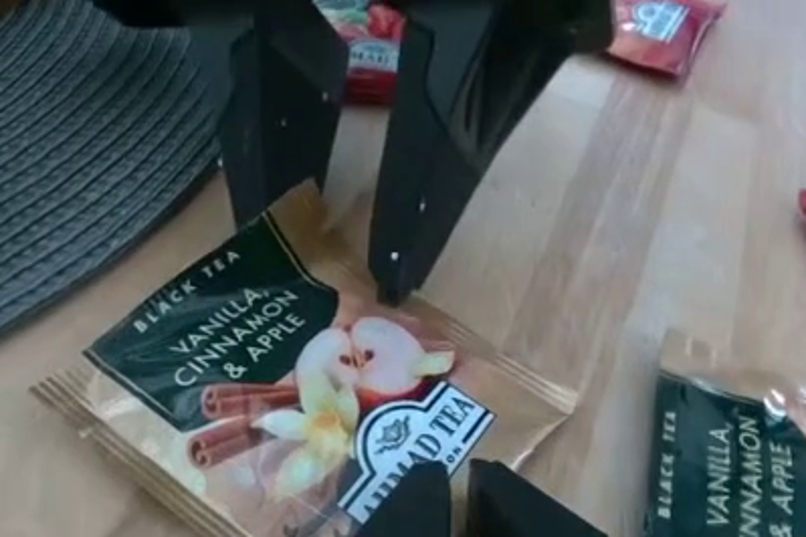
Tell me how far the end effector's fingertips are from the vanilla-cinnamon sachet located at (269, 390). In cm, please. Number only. 3.5
